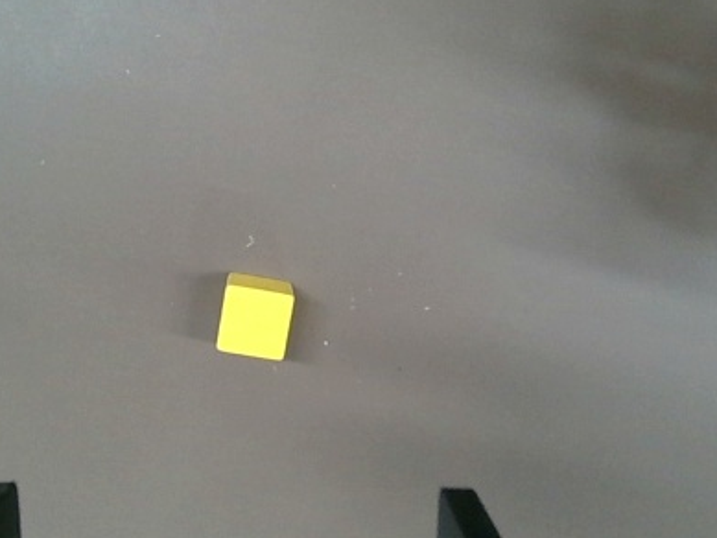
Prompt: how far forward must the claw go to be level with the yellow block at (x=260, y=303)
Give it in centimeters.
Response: 34.1

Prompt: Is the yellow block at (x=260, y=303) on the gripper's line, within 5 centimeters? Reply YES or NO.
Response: YES

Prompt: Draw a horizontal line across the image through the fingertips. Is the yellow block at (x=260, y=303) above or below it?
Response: above

